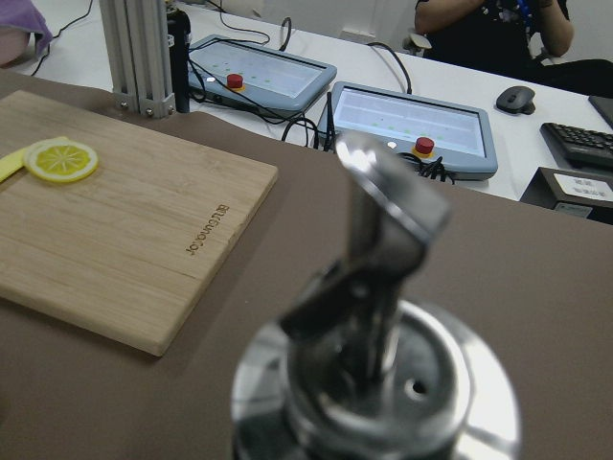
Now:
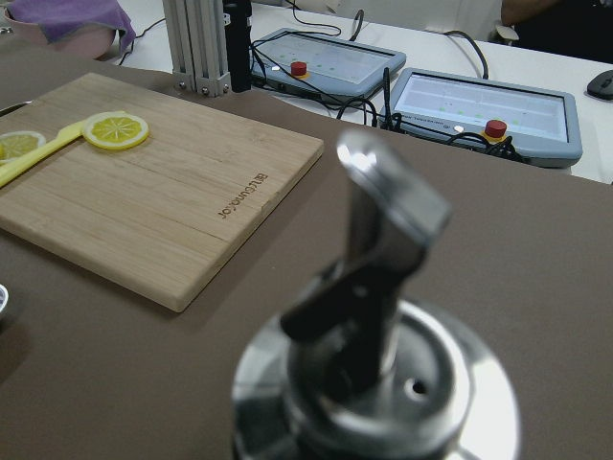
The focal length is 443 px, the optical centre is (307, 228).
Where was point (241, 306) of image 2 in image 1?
[220, 344]
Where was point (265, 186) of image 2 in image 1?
[228, 218]
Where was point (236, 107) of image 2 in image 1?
[183, 131]
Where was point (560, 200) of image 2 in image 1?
[489, 220]
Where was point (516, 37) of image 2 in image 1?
[429, 46]
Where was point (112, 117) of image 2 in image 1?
[56, 145]
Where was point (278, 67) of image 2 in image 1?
[213, 78]
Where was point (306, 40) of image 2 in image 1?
[238, 49]
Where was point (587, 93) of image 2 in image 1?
[496, 107]
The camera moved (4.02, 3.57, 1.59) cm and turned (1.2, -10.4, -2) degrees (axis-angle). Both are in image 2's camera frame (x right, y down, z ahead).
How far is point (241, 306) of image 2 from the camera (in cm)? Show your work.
In image 1: (220, 344)
Lens distortion: small
With the camera's turn undone = (220, 344) rotated by (-1.2, 10.4, 2) degrees = (297, 350)
Parallax in x = 297 − 241 = 56 px
Pixels from centre = 297 − 307 = -10 px
Depth = (focal length × move right − pixels from centre × move ahead) ÷ parallax = (443 × 4.02 − (-10) × 1.59) ÷ 56 = (1780.86 − (-15.9)) ÷ 56 = 1796.76 ÷ 56 = 32.1 cm
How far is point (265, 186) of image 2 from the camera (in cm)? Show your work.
In image 1: (228, 218)
Lens distortion: small
With the camera's turn undone = (228, 218) rotated by (-1.2, 10.4, 2) degrees = (309, 226)
Parallax in x = 309 − 265 = 44 px
Pixels from centre = 309 − 307 = 2 px
Depth = (focal length × move right − pixels from centre × move ahead) ÷ parallax = (443 × 4.02 − 2 × 1.59) ÷ 44 = (1780.86 − 3.18) ÷ 44 = 1777.68 ÷ 44 = 40.4 cm
